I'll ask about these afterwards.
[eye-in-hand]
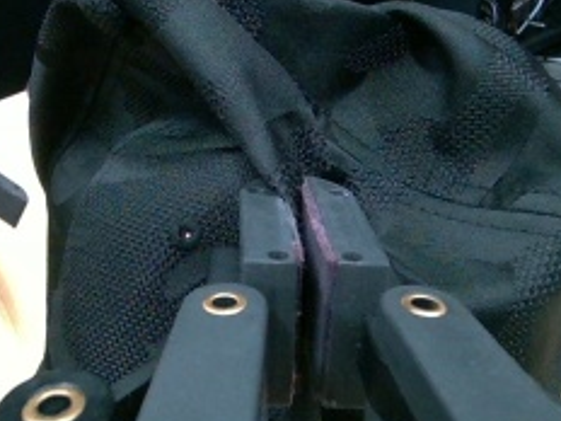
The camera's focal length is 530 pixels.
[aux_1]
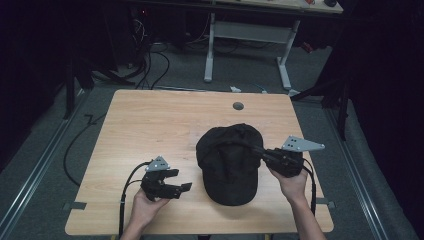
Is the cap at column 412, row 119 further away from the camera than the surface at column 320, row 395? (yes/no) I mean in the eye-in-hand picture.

Yes

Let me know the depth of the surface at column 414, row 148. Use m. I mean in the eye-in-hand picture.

About 0.123 m

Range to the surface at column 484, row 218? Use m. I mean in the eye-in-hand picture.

About 0.109 m

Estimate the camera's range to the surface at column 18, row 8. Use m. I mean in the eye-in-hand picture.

About 1.000 m

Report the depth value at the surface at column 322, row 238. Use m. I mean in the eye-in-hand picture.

About 0.085 m

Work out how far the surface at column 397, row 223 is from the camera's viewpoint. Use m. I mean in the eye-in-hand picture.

About 0.110 m

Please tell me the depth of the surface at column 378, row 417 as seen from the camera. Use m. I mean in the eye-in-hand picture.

About 0.072 m

